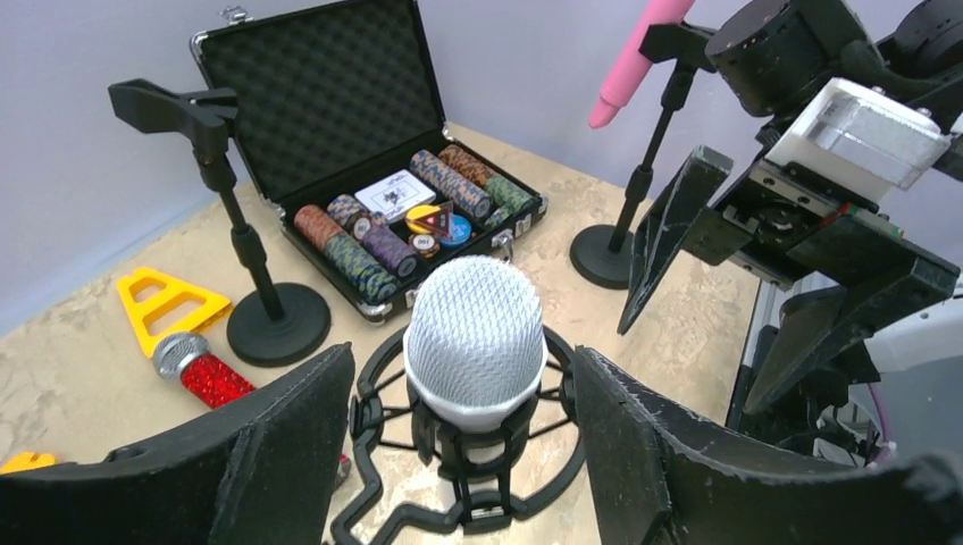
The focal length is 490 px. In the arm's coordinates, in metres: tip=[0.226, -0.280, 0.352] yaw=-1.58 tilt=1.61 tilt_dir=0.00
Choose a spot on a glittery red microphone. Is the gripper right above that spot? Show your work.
Glittery red microphone: at (185, 362)
Going straight down, the gripper lands at: (462, 356)
Gap right in the picture ≈ -0.265 m
Gap up in the picture ≈ 0.177 m
Picture right, in the arm's axes = (cos(yaw), sin(yaw)) = (cos(-1.58), sin(-1.58)) = (-0.009, -1.000)
Picture up, in the arm's axes = (-sin(yaw), cos(yaw)) = (1.000, -0.009)
Move = gap right × picture right + gap up × picture up = -0.265 × (-0.009, -1.000) + 0.177 × (1.000, -0.009) = (0.179, 0.263) m
New position = tip + move = (0.226, -0.280) + (0.179, 0.263) = (0.405, -0.017) m
Distance to move = √(0.179² + 0.263²) = 0.318 m
Lined up (within 0.02 m)? 0.318 ≥ 0.02, so no
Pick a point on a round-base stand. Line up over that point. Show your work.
Round-base stand: at (271, 343)
Going straight down, the gripper lands at: (462, 356)
Gap right in the picture ≈ -0.203 m
Gap up in the picture ≈ 0.223 m
Picture right, in the arm's axes = (cos(yaw), sin(yaw)) = (cos(-1.58), sin(-1.58)) = (-0.009, -1.000)
Picture up, in the arm's axes = (-sin(yaw), cos(yaw)) = (1.000, -0.009)
Move = gap right × picture right + gap up × picture up = -0.203 × (-0.009, -1.000) + 0.223 × (1.000, -0.009) = (0.225, 0.201) m
New position = tip + move = (0.226, -0.280) + (0.225, 0.201) = (0.451, -0.079) m
Distance to move = √(0.225² + 0.201²) = 0.302 m
Lined up to begin with (within 0.02 m)? 0.302 ≥ 0.02, so no
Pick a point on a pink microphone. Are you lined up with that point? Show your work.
Pink microphone: at (627, 82)
Going straight down, the gripper lands at: (462, 356)
Gap right in the picture ≈ 0.146 m
Gap up in the picture ≈ 0.369 m
Picture right, in the arm's axes = (cos(yaw), sin(yaw)) = (cos(-1.58), sin(-1.58)) = (-0.009, -1.000)
Picture up, in the arm's axes = (-sin(yaw), cos(yaw)) = (1.000, -0.009)
Move = gap right × picture right + gap up × picture up = 0.146 × (-0.009, -1.000) + 0.369 × (1.000, -0.009) = (0.368, -0.149) m
New position = tip + move = (0.226, -0.280) + (0.368, -0.149) = (0.594, -0.429) m
Distance to move = √(0.368² + (-0.149)²) = 0.397 m
Lined up (within 0.02 m)? 0.397 ≥ 0.02, so no
